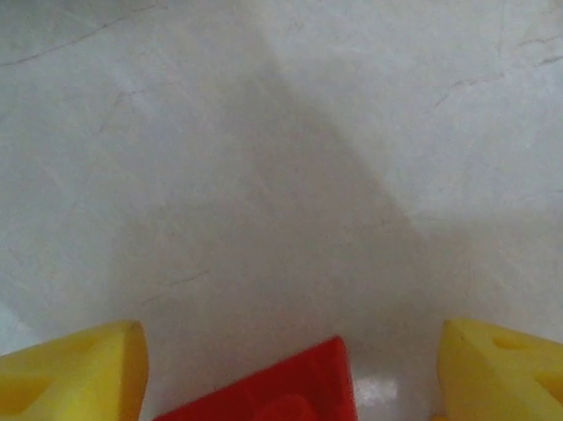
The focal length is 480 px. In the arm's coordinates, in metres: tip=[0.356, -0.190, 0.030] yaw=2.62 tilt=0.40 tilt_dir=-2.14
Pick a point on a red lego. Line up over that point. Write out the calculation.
Red lego: pixel (259, 414)
Going straight down, the gripper lands at: (290, 321)
Error right in the picture ≈ -0.006 m
Error up in the picture ≈ -0.015 m
Picture right, in the arm's axes = (cos(yaw), sin(yaw)) = (cos(2.62), sin(2.62)) = (-0.867, 0.498)
Picture up, in the arm's axes = (-sin(yaw), cos(yaw)) = (-0.498, -0.867)
Move = error right * picture right + error up * picture up = -0.006 * (-0.867, 0.498) + (-0.015) * (-0.498, -0.867) = (0.013, 0.010) m
New position = tip + move = (0.356, -0.190) + (0.013, 0.010) = (0.369, -0.180) m
Distance to move = sqrt(0.013^2 + 0.010^2) = 0.016 m
Lined up before the move (within 0.02 m)? 0.016 < 0.02, so yes
